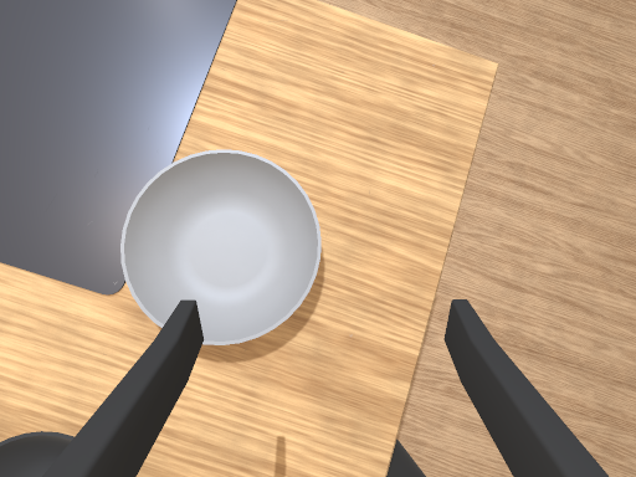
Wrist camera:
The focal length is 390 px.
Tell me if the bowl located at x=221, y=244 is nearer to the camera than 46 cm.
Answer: yes
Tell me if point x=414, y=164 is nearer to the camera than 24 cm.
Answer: no
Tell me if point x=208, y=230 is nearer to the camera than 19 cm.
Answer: no
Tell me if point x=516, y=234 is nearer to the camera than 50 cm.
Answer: no
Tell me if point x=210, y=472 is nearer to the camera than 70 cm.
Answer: yes
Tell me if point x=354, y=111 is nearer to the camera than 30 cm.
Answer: no
